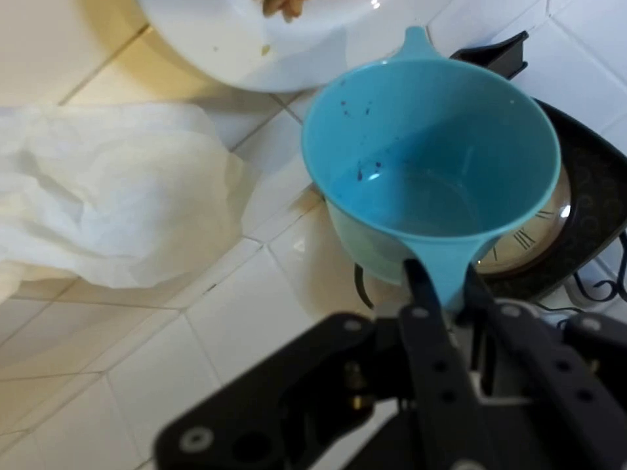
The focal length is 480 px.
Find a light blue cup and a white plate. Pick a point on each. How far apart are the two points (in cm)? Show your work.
Light blue cup: pixel (431, 154), depth ≈ 22.6 cm
White plate: pixel (347, 33), depth ≈ 29.5 cm
Gap in the image plane ≈ 9.5 cm
Depth gap = 29.5 - 22.6 = 6.9 cm
Distance = √(gap in the image plane² + depth gap²) = √(9.5² + 6.9²) = 11.7 cm
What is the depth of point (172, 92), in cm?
27.5
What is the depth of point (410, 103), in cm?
21.0
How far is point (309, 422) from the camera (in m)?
0.103
